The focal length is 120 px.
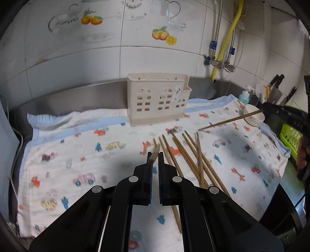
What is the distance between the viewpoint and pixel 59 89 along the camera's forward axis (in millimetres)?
274

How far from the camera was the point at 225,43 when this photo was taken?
1.275ft

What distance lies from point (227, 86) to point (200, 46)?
348 mm

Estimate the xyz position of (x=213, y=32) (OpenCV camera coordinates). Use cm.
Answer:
(26.1, -42.2, 37.4)

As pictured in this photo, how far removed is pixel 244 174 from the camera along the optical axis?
24.3cm

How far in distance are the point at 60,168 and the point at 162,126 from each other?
0.313 meters

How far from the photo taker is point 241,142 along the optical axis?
13.63 inches

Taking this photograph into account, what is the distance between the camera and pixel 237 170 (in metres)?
0.253

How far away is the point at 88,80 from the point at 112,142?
0.210 m

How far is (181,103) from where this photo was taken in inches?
14.56

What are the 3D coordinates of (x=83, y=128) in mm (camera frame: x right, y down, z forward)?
(-217, 10, 313)

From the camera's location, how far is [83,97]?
309 mm

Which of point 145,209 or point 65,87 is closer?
point 145,209

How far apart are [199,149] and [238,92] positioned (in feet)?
1.757

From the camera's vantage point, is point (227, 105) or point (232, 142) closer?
point (232, 142)

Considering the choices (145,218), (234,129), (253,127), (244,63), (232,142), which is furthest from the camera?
(244,63)

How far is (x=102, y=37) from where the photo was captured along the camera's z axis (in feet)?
0.814

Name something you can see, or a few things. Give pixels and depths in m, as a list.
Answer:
- printed cloth [96, 155]: 0.253 m
